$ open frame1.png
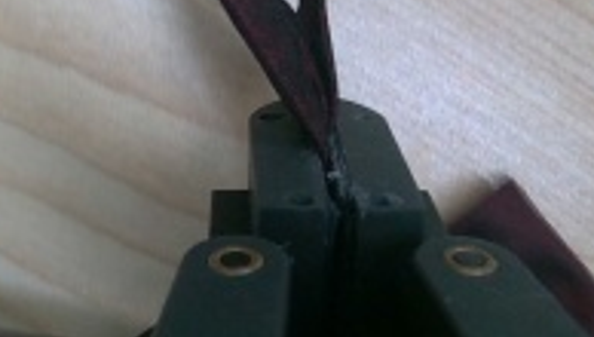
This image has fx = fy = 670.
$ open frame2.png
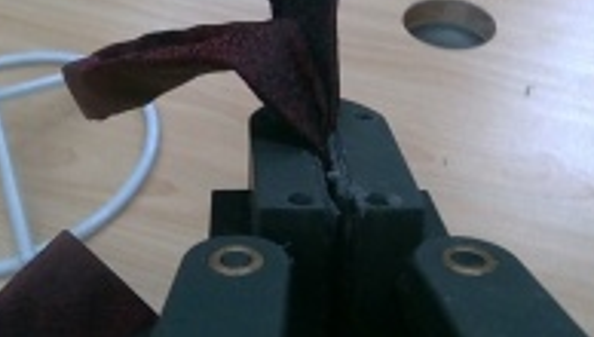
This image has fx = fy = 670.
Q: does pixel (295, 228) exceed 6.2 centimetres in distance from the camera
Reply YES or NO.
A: YES
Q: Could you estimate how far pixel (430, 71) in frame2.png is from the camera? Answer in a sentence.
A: Looking through the camera, pixel (430, 71) in frame2.png is about 32.9 centimetres away.
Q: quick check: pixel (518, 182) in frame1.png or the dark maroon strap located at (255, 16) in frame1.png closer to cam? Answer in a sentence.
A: Weighing pixel (518, 182) in frame1.png against the dark maroon strap located at (255, 16) in frame1.png for camera distance, the nearer is the dark maroon strap located at (255, 16) in frame1.png.
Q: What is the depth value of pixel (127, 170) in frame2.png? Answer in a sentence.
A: Seen from the camera, pixel (127, 170) in frame2.png lies at a depth of 27.8 centimetres.
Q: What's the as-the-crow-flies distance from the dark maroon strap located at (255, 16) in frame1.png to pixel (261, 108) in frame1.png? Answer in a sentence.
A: The dark maroon strap located at (255, 16) in frame1.png and pixel (261, 108) in frame1.png sit about 1.9 centimetres from each other.
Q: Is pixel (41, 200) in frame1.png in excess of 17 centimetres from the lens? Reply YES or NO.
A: NO
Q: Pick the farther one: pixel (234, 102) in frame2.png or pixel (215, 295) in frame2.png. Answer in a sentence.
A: Comparing pixel (215, 295) in frame2.png and pixel (234, 102) in frame2.png, the more distant object is pixel (234, 102) in frame2.png.
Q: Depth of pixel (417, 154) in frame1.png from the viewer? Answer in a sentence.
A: In camera coordinates, pixel (417, 154) in frame1.png has a depth of 11.2 centimetres.
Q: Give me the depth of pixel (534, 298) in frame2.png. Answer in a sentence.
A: Pixel (534, 298) in frame2.png sits 7.0 centimetres from the camera.
